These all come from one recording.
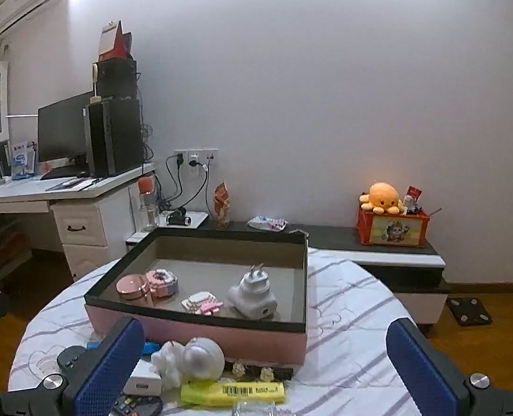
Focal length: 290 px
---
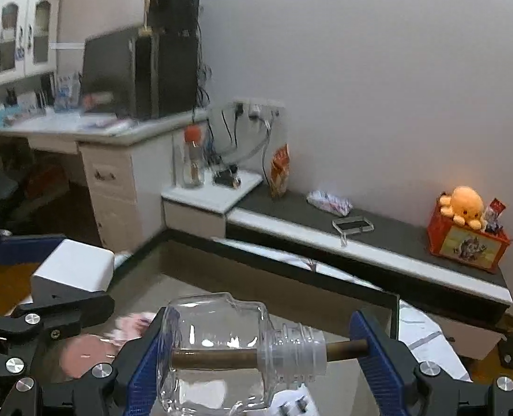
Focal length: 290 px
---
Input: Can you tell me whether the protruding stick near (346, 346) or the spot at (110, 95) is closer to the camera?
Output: The protruding stick near (346, 346).
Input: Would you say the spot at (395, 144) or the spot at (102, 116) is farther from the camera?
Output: The spot at (102, 116).
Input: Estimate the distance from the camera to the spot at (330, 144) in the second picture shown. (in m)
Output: 1.17 meters.
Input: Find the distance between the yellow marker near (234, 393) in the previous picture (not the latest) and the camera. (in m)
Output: 0.23 meters.
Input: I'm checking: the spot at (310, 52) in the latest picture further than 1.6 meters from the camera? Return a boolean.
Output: False
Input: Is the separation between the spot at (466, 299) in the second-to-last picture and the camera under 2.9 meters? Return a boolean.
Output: True
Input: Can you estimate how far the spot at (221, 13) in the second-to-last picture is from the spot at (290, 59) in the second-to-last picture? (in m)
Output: 0.44 meters.
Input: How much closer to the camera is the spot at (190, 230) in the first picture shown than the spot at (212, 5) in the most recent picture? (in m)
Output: 0.58 meters.
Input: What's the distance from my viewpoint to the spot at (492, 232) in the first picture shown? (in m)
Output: 1.30 meters.
